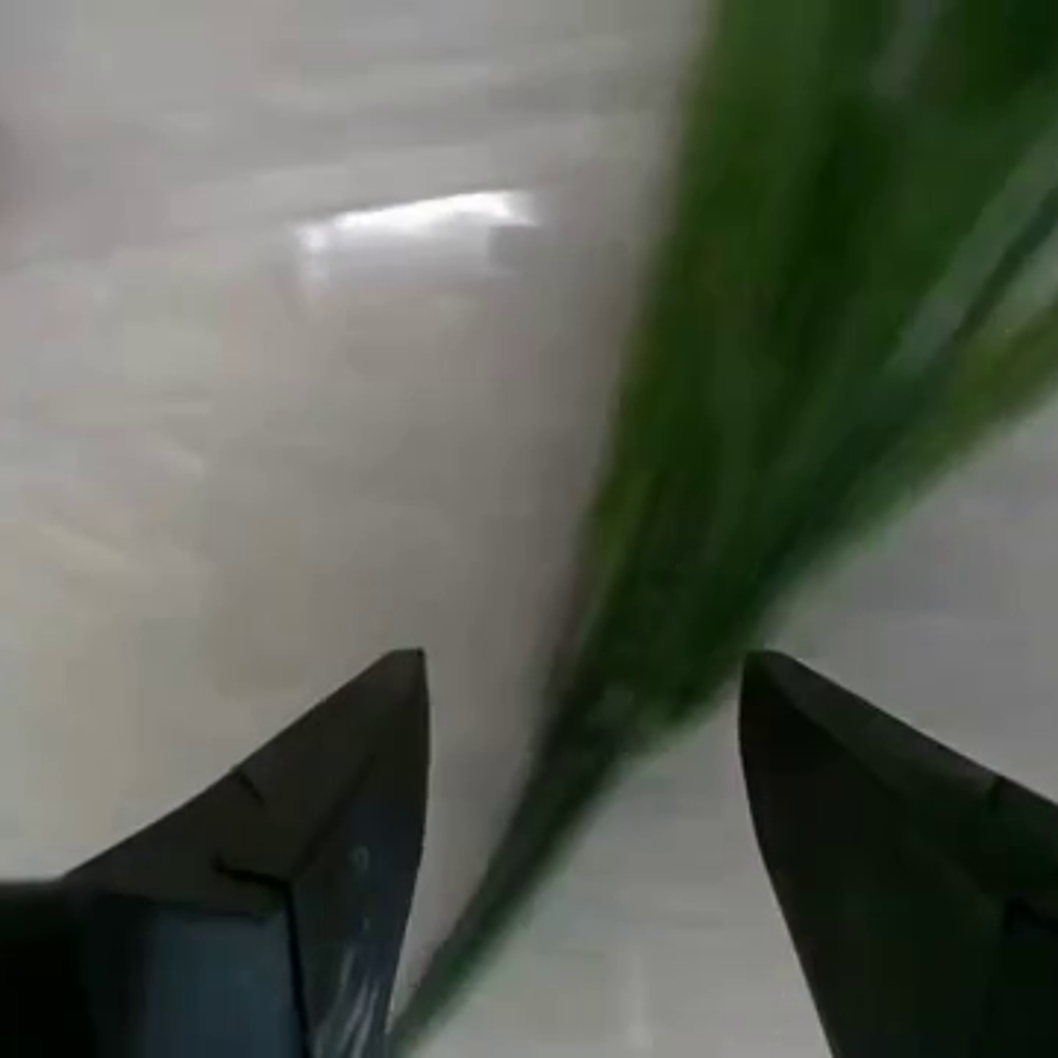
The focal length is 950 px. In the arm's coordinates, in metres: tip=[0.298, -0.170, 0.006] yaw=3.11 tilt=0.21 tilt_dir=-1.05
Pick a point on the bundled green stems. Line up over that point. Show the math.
Bundled green stems: pixel (727, 559)
Where the gripper would land: (594, 665)
Error right in the image ≈ 0.016 m
Error up in the image ≈ 0.014 m
Image right, in the arm's axes = (cos(yaw), sin(yaw)) = (cos(3.11), sin(3.11)) = (-1.000, 0.032)
Image up, in the arm's axes = (-sin(yaw), cos(yaw)) = (-0.032, -1.000)
Move = error right × image right + error up × image up = 0.016 × (-1.000, 0.032) + 0.014 × (-0.032, -1.000) = (-0.016, -0.013) m
New position = tip + move = (0.298, -0.170) + (-0.016, -0.013) = (0.282, -0.183) m
Distance to move = √((-0.016)² + (-0.013)²) = 0.021 m
Lined up to begin with (within 0.02 m)? 0.021 ≥ 0.02, so no
